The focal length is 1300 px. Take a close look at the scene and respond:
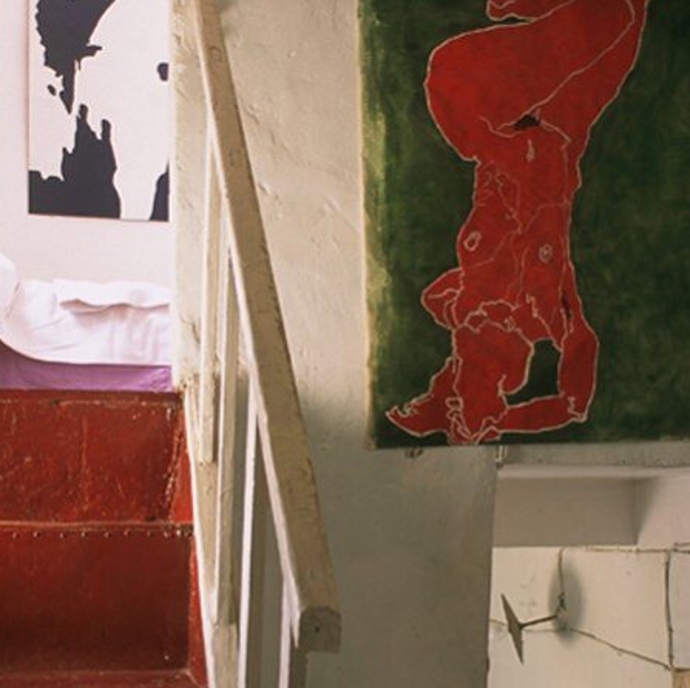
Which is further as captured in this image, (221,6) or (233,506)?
(221,6)

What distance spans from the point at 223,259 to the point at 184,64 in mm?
743

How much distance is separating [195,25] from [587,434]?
3.44 feet

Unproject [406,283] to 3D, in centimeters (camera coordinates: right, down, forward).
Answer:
(12, -11, 246)

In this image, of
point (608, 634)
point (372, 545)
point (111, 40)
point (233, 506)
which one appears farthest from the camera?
point (111, 40)

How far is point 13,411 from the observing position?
2355 mm

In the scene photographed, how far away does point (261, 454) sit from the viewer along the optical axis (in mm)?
1552

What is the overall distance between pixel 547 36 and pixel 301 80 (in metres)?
0.49

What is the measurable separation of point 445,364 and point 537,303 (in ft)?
0.74

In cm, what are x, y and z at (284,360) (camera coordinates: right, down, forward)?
(-7, 2, 152)

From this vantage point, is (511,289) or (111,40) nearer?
(511,289)

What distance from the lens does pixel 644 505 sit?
4.01 metres

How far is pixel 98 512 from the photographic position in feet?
7.75

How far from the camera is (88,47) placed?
17.4 ft

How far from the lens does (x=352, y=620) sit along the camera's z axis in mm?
2351

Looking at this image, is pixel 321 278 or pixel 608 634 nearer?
pixel 321 278

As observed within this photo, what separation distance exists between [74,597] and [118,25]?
3.72 metres

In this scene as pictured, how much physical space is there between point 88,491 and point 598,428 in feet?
3.21

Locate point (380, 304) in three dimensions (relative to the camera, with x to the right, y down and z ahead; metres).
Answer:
(0.07, -0.07, 2.45)

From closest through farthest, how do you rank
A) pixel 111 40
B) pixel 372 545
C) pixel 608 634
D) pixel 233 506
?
1. pixel 233 506
2. pixel 372 545
3. pixel 608 634
4. pixel 111 40

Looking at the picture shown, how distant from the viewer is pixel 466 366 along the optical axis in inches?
96.9

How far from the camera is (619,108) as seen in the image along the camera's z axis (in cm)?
260

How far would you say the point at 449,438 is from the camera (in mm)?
2438
